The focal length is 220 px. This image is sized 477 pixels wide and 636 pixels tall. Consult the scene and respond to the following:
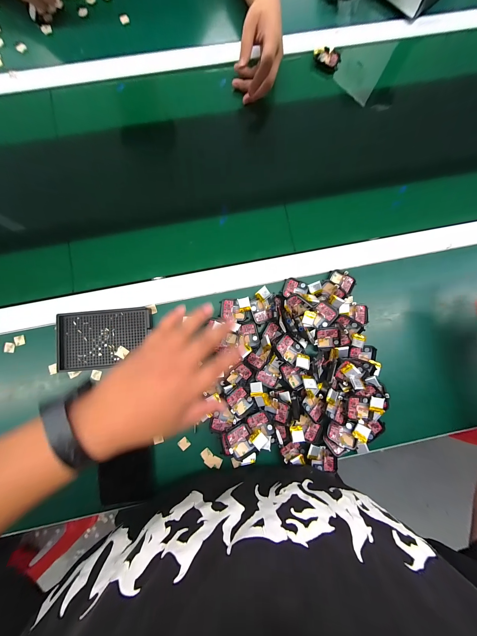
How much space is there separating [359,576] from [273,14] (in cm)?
72.6

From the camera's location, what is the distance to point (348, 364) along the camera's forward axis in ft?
1.069

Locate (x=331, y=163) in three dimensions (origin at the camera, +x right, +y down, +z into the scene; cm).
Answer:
(46.9, -77.8, 108.6)

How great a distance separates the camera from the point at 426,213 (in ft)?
1.765

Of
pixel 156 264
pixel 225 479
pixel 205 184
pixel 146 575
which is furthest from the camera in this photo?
pixel 205 184

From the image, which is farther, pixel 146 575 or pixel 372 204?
pixel 372 204

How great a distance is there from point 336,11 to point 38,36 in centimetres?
61.1

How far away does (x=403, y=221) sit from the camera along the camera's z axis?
1.927 feet

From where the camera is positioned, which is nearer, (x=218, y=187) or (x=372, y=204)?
(x=372, y=204)

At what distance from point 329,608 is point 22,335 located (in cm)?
49.4

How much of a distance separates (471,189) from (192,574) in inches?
30.58

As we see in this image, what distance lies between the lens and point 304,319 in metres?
0.337

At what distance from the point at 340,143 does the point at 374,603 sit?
145.8 centimetres

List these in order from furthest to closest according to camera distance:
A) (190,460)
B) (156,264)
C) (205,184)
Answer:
(205,184) → (156,264) → (190,460)

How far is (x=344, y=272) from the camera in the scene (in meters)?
0.363

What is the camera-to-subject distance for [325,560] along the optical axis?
0.595ft

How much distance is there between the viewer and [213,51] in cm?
52.5

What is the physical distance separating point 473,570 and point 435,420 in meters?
0.229

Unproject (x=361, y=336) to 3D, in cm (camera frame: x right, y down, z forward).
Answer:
(18.9, 2.8, 33.0)

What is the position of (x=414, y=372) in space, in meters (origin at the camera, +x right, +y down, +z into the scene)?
(0.348, 0.109, 0.426)

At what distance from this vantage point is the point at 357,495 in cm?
26.8

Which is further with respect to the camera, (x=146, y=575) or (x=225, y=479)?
(x=225, y=479)

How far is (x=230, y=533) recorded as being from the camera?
0.203 meters
